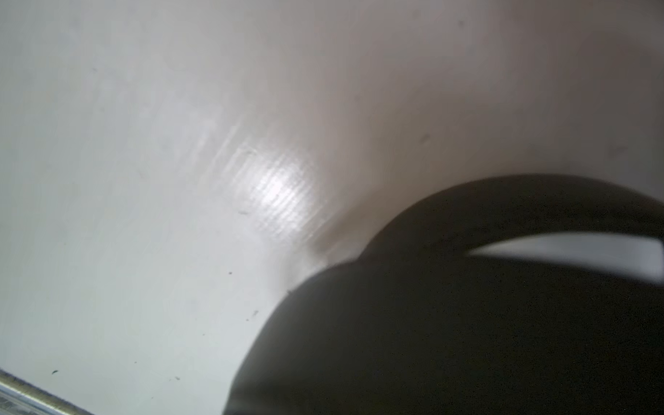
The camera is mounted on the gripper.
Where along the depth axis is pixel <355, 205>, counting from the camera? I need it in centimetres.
8.6 cm
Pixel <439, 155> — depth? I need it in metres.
0.075 m
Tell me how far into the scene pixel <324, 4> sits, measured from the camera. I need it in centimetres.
6.1 cm
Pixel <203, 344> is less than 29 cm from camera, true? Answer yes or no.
Yes
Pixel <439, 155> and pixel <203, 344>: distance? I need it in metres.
0.144 m
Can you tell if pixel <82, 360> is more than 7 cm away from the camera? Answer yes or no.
Yes
